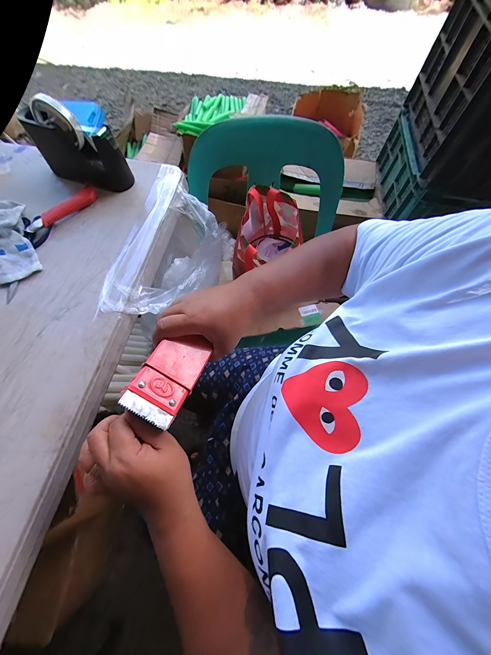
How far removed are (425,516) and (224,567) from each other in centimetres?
21.1

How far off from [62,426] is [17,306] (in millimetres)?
224

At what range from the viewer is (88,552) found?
0.691 meters

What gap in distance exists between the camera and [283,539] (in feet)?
0.593

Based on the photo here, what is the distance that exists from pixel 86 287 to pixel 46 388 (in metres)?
0.170

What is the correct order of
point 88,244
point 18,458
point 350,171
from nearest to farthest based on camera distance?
point 18,458, point 88,244, point 350,171

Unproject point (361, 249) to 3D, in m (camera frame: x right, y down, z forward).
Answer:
(0.141, -0.094, 0.300)

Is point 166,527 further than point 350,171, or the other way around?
point 350,171

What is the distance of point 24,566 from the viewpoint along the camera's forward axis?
29.3 cm

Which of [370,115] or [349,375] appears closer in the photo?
[349,375]

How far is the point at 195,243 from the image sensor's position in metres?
0.633

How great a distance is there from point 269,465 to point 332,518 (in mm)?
64

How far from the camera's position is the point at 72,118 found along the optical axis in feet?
1.431

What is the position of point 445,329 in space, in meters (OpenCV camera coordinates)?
(0.138, 0.001, 0.170)

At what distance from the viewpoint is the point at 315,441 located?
0.203 metres

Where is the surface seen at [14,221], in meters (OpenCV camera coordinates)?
(-0.416, -0.190, 0.446)

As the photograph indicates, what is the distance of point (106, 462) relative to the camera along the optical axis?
225 millimetres

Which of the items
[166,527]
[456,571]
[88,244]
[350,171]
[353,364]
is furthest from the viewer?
[350,171]

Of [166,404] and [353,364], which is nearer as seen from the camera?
[353,364]

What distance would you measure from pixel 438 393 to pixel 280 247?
0.530 meters

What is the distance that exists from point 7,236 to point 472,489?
0.674 meters

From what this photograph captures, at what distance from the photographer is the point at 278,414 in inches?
9.16

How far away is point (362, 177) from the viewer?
1.080 m
